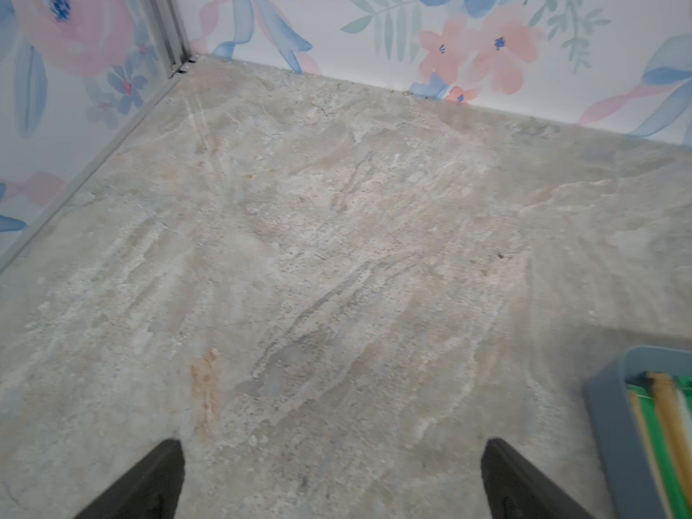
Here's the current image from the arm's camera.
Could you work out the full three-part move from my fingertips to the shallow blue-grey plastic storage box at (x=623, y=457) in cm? It needs 17.1 centimetres right, 8.9 centimetres down and 5.8 centimetres forward.
